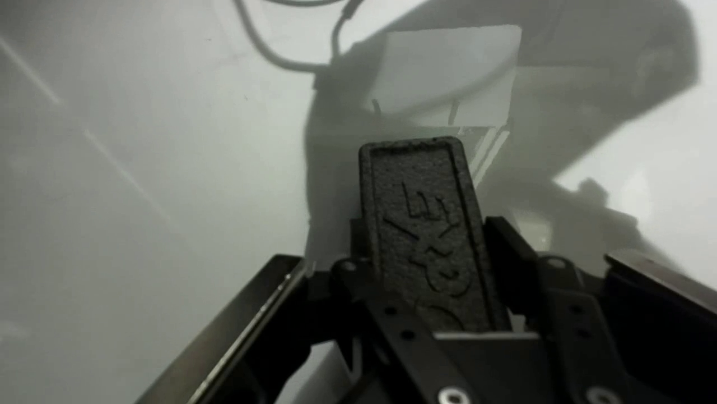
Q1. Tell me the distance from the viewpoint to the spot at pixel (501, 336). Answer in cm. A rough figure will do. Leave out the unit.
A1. 10

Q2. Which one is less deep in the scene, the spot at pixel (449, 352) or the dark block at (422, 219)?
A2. spot at pixel (449, 352)

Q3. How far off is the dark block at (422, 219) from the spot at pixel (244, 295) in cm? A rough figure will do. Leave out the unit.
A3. 9

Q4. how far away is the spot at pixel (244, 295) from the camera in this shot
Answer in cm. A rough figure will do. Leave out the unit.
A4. 11

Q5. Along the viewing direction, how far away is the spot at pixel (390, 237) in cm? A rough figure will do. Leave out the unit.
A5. 17

